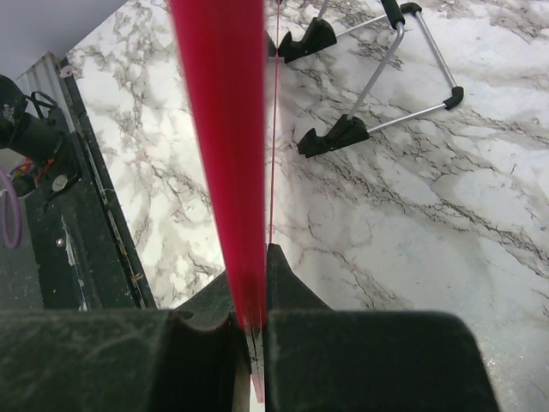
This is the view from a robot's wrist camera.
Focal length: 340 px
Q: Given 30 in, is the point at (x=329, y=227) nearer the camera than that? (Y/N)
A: Y.
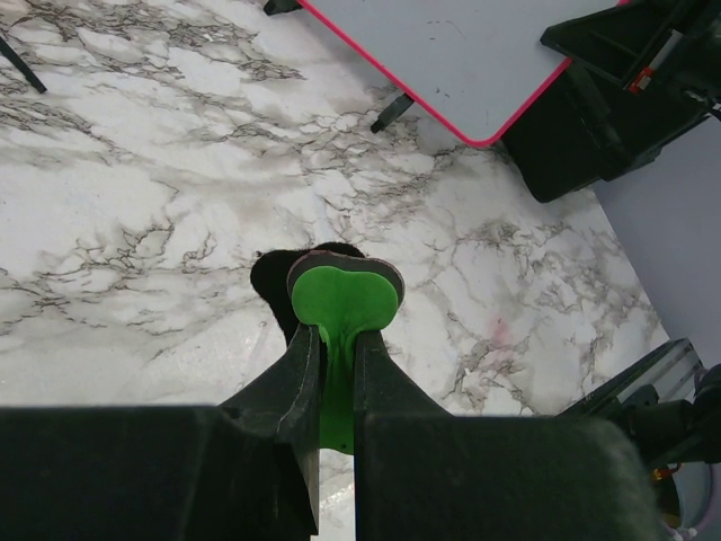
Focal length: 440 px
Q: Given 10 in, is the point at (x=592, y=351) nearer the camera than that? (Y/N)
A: N.
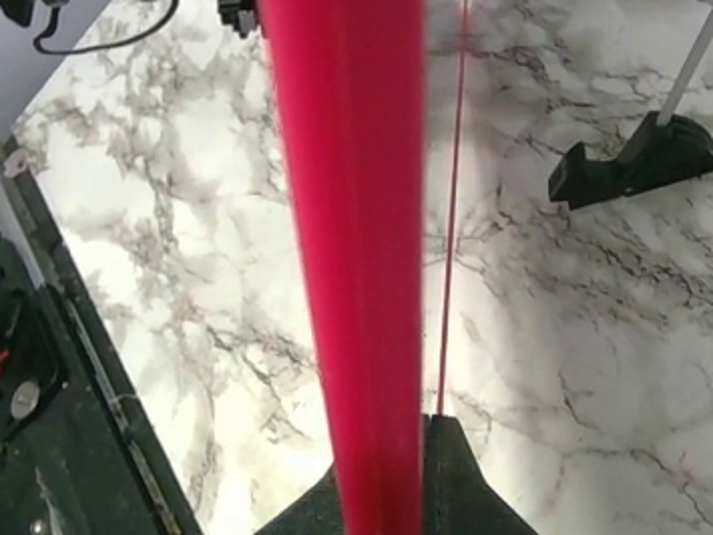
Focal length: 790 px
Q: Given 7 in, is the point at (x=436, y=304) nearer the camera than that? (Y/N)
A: N.
